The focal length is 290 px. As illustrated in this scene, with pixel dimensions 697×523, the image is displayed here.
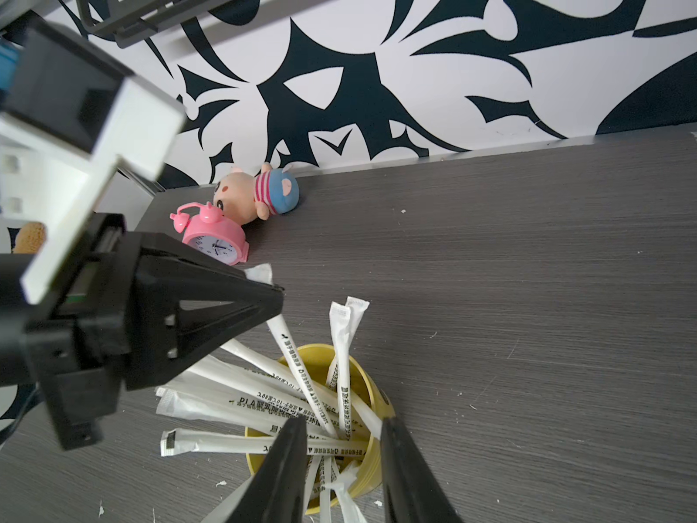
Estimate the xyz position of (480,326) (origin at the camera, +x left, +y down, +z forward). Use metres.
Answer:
(-0.168, 0.077, 0.372)

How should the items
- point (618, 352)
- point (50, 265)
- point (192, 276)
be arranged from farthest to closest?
point (618, 352), point (192, 276), point (50, 265)

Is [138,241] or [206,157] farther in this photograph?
[206,157]

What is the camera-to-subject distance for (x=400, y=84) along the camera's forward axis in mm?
470

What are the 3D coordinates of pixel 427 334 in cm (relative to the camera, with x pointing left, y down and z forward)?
(-10.5, 9.1, 38.9)

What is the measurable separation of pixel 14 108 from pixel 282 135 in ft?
1.804

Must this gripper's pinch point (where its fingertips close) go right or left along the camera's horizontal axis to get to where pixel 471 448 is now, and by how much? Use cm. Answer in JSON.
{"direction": "right", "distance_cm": 13.2}

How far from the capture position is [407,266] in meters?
0.450

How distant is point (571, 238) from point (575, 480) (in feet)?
0.856

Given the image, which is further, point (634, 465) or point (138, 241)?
point (634, 465)

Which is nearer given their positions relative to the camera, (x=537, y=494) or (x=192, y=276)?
(x=192, y=276)

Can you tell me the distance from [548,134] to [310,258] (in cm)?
43.5

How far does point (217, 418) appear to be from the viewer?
0.221 metres

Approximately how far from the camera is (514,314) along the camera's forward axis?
365 millimetres

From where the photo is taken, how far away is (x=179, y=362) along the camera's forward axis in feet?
0.525

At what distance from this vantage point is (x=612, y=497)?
263 mm

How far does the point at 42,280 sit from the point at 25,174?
3.8 centimetres

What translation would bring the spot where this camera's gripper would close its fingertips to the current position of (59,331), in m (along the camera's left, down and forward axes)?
(0.106, -0.028, 0.011)

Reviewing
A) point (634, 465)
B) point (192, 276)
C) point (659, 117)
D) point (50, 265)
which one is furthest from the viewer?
point (659, 117)

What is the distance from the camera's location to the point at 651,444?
0.271 metres

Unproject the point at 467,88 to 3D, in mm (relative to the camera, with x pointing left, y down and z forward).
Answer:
(-182, -247, 449)

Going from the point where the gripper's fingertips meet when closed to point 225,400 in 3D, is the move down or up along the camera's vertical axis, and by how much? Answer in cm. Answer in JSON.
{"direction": "down", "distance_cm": 4.9}

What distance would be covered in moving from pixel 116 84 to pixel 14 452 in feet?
2.625

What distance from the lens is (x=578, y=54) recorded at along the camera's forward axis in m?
0.387

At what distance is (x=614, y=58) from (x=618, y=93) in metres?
0.051

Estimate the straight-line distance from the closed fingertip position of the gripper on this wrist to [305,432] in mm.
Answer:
20

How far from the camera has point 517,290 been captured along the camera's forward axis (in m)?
0.378
